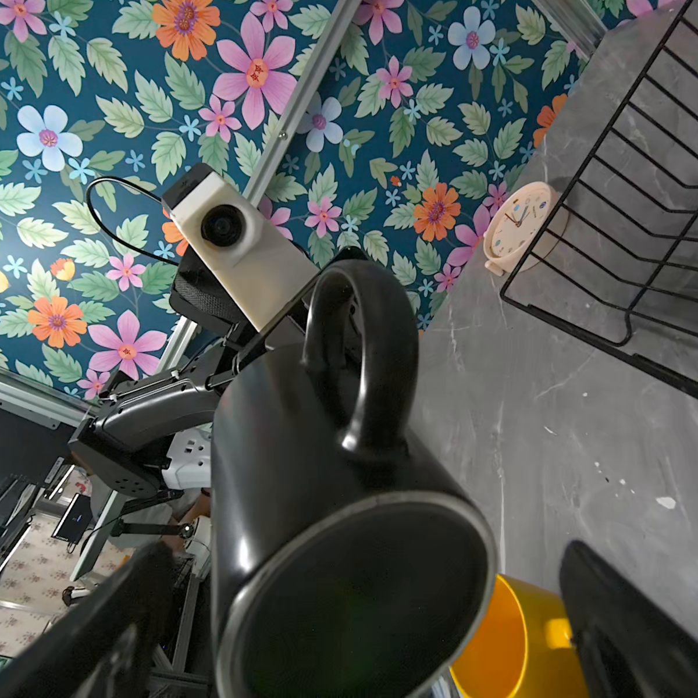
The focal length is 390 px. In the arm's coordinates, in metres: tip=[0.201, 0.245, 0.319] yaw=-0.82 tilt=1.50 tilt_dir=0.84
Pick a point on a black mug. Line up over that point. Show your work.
Black mug: pixel (352, 556)
Spot straight below the gripper: (356, 559)
Offset right in the picture: about 0.001 m
Offset up in the picture: about 0.000 m
Picture right, in the arm's axes = (cos(yaw), sin(yaw)) = (cos(-0.82), sin(-0.82)) = (0.682, -0.731)
Picture up, in the arm's axes = (-sin(yaw), cos(yaw)) = (0.731, 0.682)
Move = offset right * picture right + offset up * picture up = 0.001 * (0.682, -0.731) + 0.000 * (0.731, 0.682) = (0.001, -0.001) m
New position = tip + move = (0.201, 0.245) + (0.001, -0.001) = (0.202, 0.244) m
Distance to move = sqrt(0.001^2 + (-0.001)^2) = 0.001 m
Lined up before the move (within 0.02 m)? 0.001 < 0.02, so yes
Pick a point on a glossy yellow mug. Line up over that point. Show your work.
Glossy yellow mug: pixel (511, 658)
Spot straight below the gripper: (356, 559)
Offset right in the picture: about -0.153 m (measured in the arm's xy plane; from this camera angle, the point appears right of the landing spot)
Offset up in the picture: about 0.075 m (measured in the arm's xy plane; from this camera angle, the point appears below the landing spot)
Picture right, in the arm's axes = (cos(yaw), sin(yaw)) = (cos(-0.82), sin(-0.82)) = (0.682, -0.731)
Picture up, in the arm's axes = (-sin(yaw), cos(yaw)) = (0.731, 0.682)
Move = offset right * picture right + offset up * picture up = -0.153 * (0.682, -0.731) + 0.075 * (0.731, 0.682) = (-0.050, 0.163) m
New position = tip + move = (0.201, 0.245) + (-0.050, 0.163) = (0.151, 0.408) m
Distance to move = sqrt((-0.050)^2 + 0.163^2) = 0.170 m
Lined up before the move (within 0.02 m)? 0.170 >= 0.02, so no
